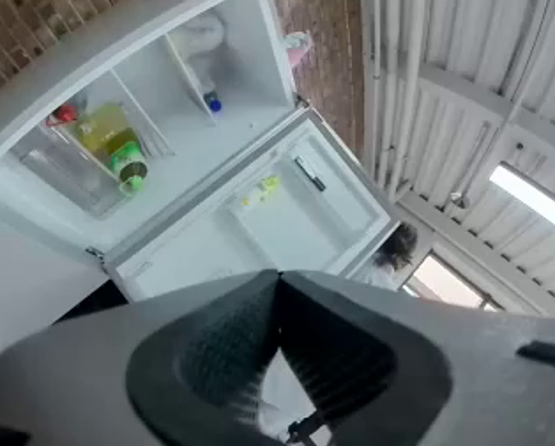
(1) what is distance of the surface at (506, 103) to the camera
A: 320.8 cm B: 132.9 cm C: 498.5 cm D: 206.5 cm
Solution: B
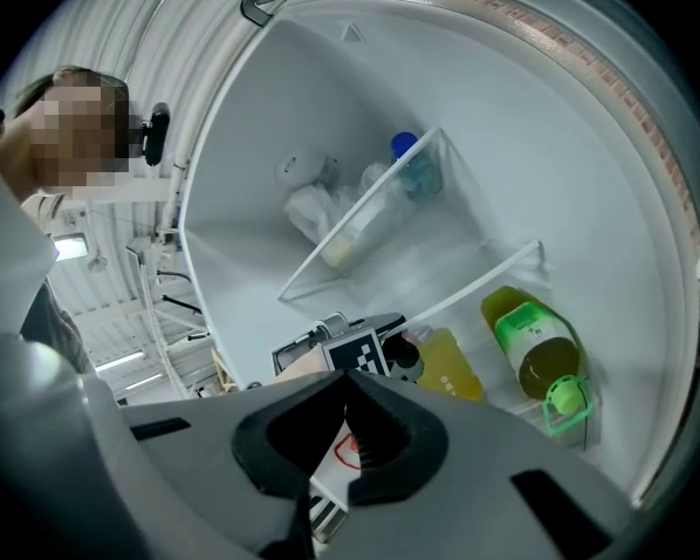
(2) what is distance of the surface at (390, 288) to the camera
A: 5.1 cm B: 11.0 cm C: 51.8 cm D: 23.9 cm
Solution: C
